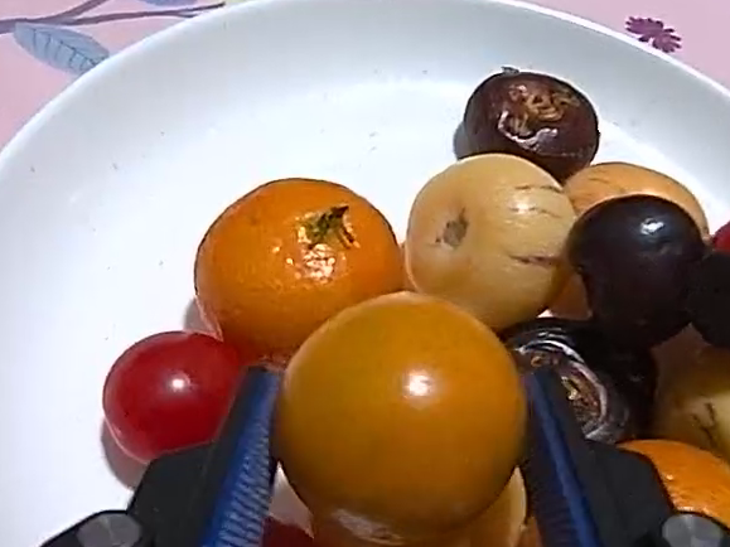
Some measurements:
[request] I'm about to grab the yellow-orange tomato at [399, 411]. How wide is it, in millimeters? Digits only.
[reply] 35
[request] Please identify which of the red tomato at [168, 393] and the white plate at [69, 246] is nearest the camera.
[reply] red tomato
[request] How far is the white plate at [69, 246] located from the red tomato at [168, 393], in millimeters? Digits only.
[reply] 57
